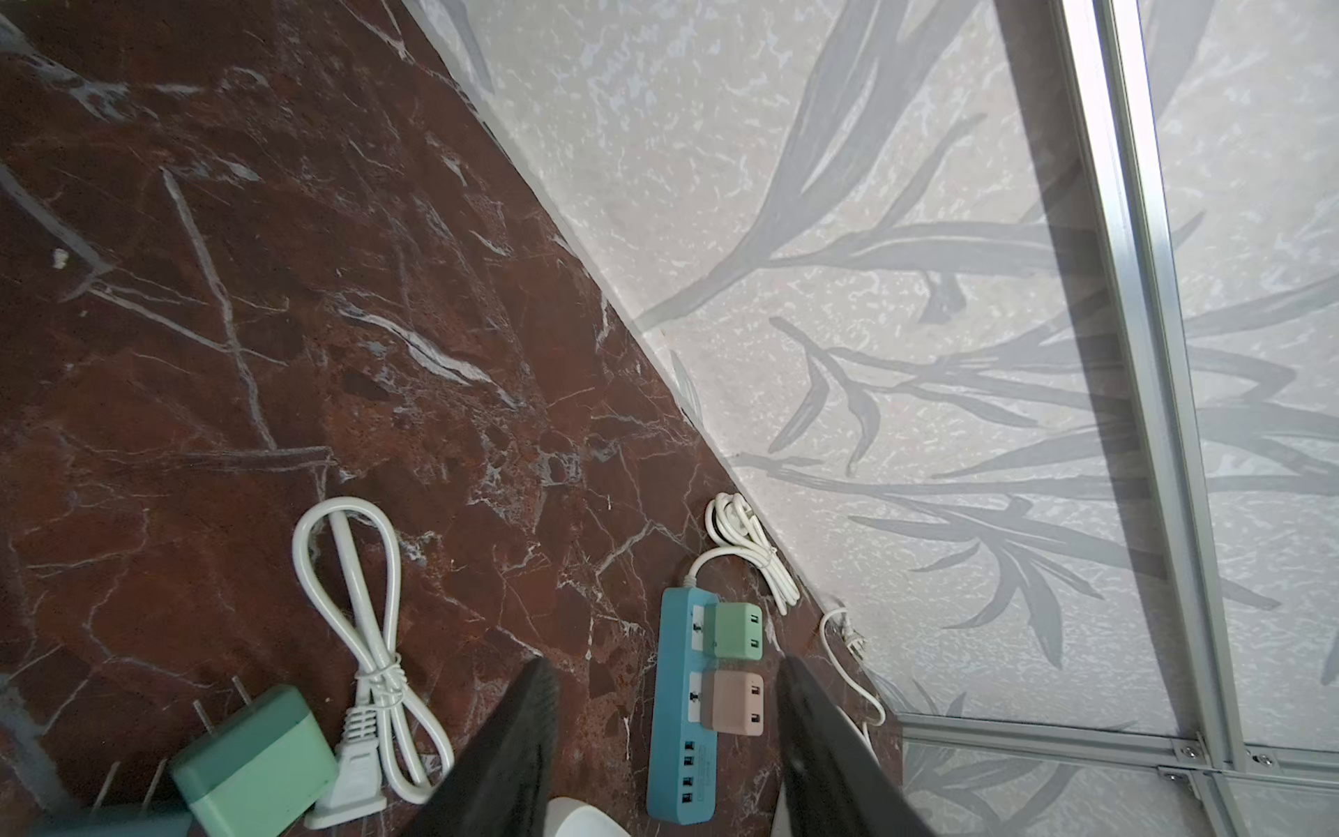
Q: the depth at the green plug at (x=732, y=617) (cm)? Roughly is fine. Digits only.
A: 40
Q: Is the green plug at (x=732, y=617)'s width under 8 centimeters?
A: yes
